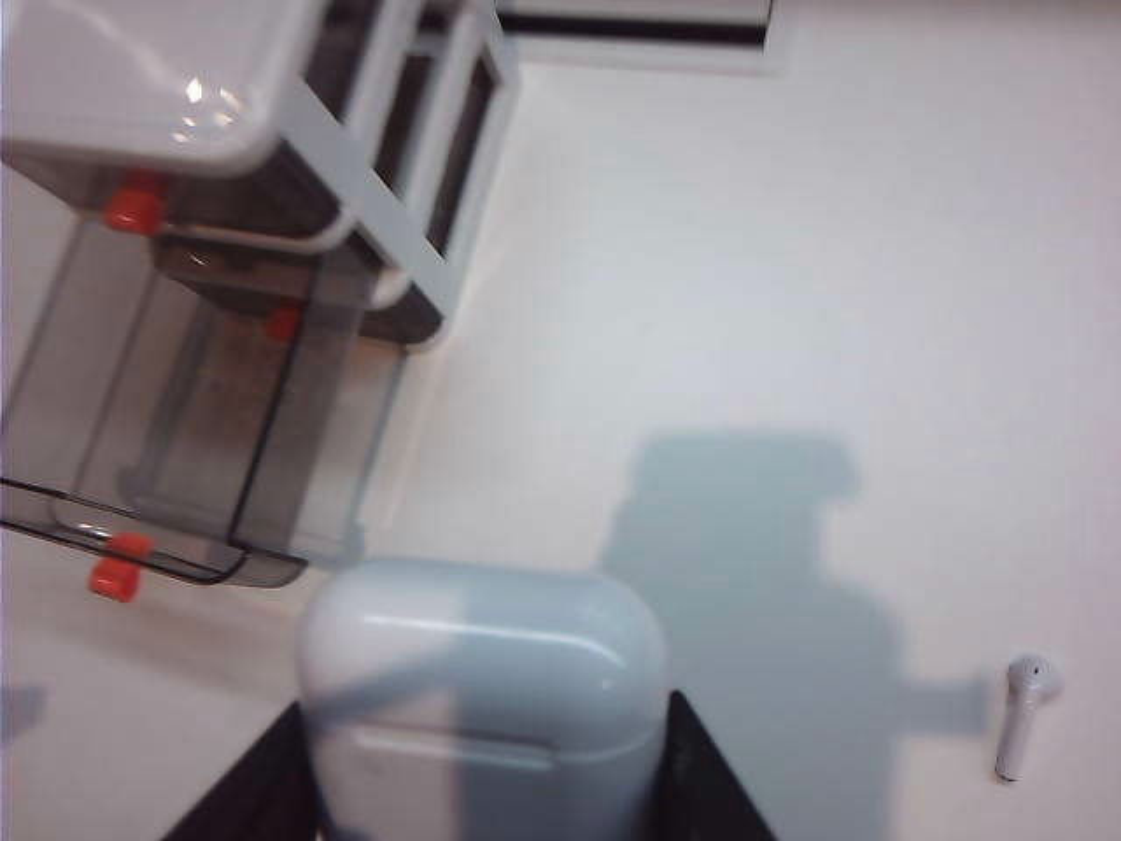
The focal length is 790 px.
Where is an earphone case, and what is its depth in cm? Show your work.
Position in the image: (477, 703)
Opposite edges: (300, 699), (666, 699)
Span in the image = 666 - 300 = 366 px
Actual span: about 4.0 cm
Depth = focal length * actual span / span in the image = 790 * 4.0 / 366 = 8.6 cm
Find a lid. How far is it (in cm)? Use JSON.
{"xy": [477, 640], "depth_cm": 8.3}
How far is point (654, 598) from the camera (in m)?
0.329
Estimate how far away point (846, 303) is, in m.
0.347
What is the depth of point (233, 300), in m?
0.384
